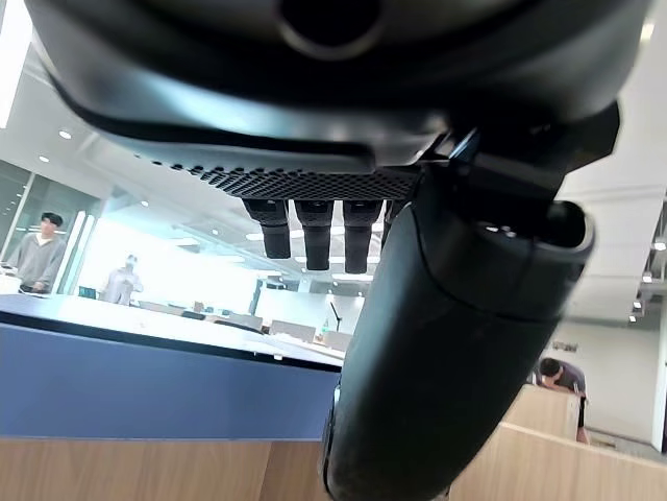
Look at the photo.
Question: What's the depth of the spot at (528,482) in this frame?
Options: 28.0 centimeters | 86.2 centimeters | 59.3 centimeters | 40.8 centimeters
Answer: 40.8 centimeters

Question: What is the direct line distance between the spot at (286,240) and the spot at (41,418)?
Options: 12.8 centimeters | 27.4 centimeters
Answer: 12.8 centimeters

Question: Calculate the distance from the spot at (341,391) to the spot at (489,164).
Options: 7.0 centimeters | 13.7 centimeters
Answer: 7.0 centimeters

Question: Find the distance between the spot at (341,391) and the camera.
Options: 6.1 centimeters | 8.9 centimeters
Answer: 8.9 centimeters

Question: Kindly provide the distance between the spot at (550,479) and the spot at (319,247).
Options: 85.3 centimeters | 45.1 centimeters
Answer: 45.1 centimeters

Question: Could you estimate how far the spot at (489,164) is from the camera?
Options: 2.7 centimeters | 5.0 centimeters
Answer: 5.0 centimeters

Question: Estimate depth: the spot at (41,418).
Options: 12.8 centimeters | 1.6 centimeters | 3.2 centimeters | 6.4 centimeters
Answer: 12.8 centimeters

